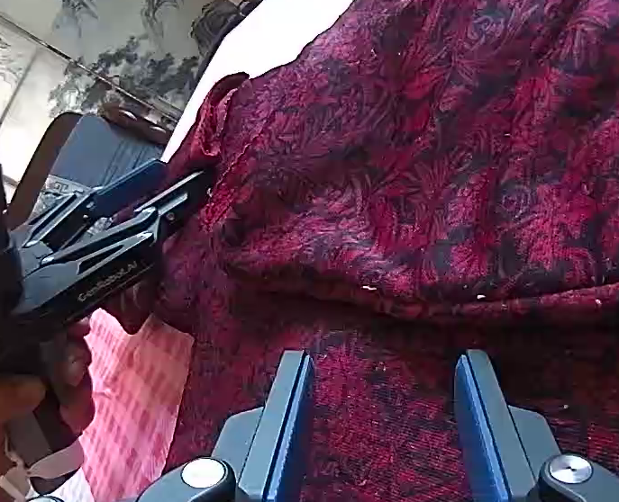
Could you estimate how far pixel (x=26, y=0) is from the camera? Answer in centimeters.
160.2
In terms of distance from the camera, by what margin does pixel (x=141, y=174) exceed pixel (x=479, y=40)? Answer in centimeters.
20.8
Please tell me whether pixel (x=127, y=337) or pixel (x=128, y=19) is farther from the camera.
pixel (x=128, y=19)
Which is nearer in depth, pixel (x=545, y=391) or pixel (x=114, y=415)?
pixel (x=545, y=391)
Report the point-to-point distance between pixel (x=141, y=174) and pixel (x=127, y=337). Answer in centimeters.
13.6
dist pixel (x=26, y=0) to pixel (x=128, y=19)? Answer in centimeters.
38.6
